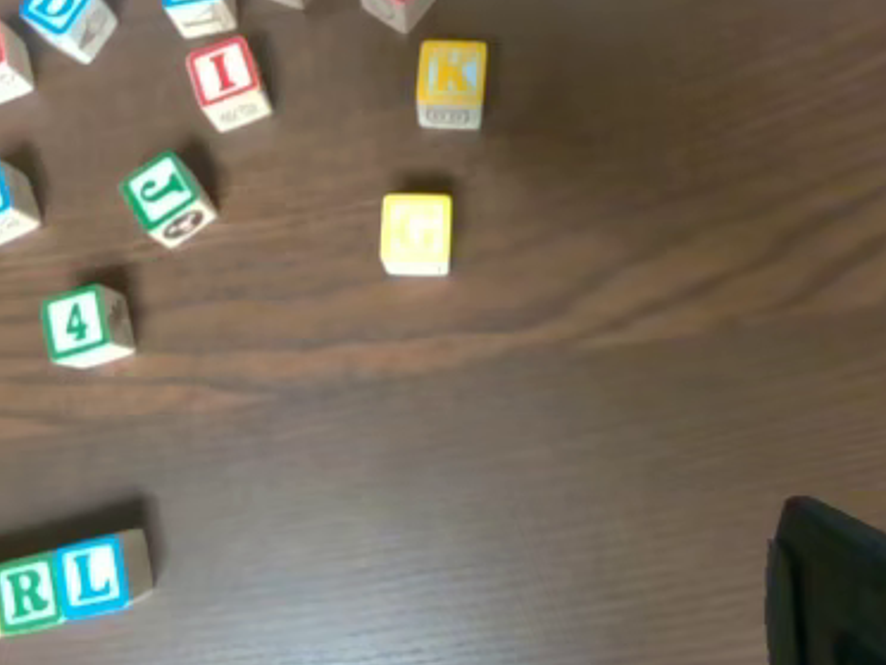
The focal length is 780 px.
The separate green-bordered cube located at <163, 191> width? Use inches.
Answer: About 1.3 in.
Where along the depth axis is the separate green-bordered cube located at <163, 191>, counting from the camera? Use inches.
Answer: 14.1 in, roughly.
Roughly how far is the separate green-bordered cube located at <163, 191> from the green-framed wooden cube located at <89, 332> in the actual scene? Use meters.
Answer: Roughly 0.073 m.
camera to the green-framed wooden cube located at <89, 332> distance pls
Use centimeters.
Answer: Close to 35.1 cm.
